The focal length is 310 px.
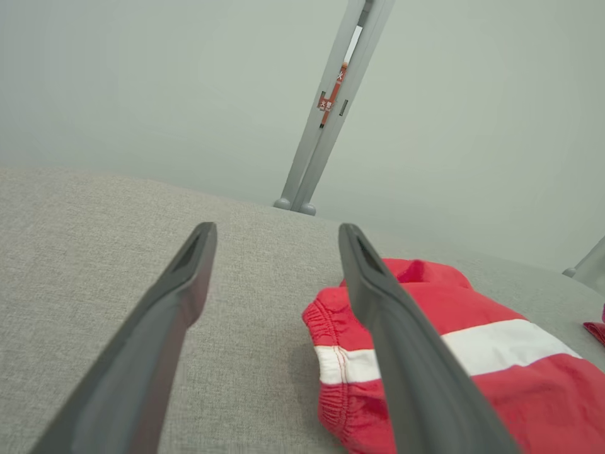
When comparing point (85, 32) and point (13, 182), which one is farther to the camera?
point (85, 32)

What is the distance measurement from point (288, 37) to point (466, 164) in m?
0.526

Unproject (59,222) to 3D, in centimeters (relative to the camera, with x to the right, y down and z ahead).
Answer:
(-23.1, -0.4, 26.8)

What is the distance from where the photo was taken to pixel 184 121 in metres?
0.626

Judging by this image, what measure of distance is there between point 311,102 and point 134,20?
37.0 cm

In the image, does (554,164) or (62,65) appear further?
(554,164)

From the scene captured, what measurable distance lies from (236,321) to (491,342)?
0.627 ft

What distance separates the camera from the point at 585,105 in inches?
29.84

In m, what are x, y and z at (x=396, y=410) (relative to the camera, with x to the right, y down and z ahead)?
(0.019, 0.038, 0.066)

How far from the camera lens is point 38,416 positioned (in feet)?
0.493

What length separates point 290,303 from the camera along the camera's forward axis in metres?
0.283

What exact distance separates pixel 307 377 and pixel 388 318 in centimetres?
17.9

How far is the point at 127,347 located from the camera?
0.060 meters

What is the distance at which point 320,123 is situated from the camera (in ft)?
2.232

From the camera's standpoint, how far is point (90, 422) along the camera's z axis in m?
0.049

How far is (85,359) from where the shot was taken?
7.14 inches

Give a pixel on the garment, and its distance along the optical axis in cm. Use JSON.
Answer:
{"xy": [495, 360], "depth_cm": 22.7}

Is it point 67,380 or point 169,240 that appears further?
point 169,240
